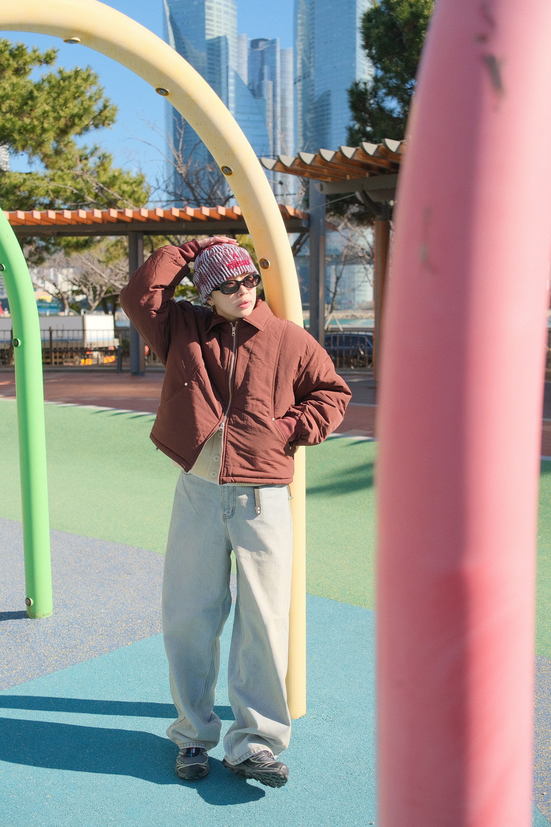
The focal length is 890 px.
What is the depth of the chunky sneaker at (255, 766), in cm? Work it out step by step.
Edge pixels: (223, 759), (287, 781)
True span parallel to the image plane ≈ 21.7 cm
Span in the image = √((287 − 223)² + (781 − 759)²) = 68 px
Depth = focal length × true span / span in the image = 890 × 21.7 / 68 = 284.0 cm
